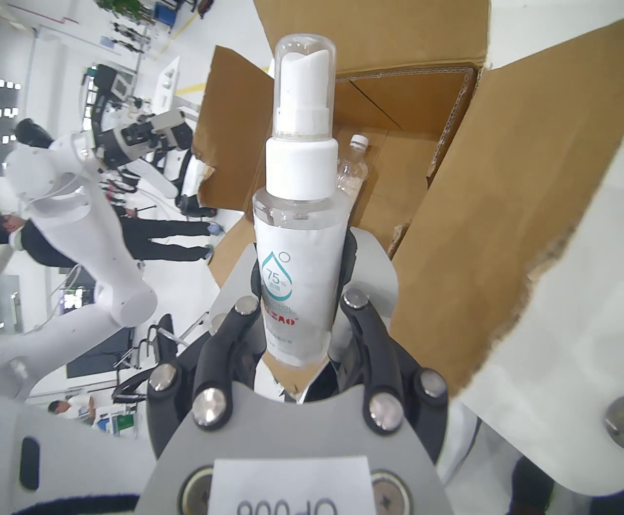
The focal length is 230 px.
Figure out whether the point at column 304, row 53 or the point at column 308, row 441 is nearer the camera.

The point at column 308, row 441 sits closer.

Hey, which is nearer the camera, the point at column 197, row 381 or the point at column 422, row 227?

That's the point at column 197, row 381.

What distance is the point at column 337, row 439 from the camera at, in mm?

52 millimeters from the camera.

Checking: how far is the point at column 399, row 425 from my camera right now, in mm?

It's roughly 53 millimeters from the lens.

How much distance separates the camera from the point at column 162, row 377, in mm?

67 millimeters, roughly.

